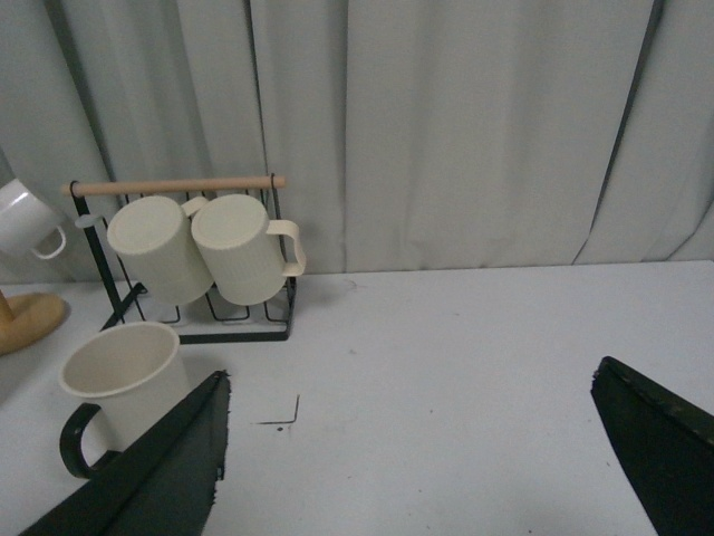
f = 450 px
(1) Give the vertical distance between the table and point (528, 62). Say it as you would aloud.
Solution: twenty-eight centimetres
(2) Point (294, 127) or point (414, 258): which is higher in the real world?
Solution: point (294, 127)
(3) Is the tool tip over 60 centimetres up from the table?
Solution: no
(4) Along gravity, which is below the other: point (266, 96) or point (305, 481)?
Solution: point (305, 481)
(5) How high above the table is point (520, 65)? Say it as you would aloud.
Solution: twenty-eight centimetres
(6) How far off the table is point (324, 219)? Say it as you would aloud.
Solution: nine centimetres
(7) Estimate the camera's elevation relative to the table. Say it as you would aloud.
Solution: thirty-three centimetres
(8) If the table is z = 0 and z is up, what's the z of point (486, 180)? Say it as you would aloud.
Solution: fourteen centimetres
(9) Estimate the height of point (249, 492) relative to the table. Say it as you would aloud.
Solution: zero centimetres
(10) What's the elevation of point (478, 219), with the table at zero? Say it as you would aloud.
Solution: nine centimetres
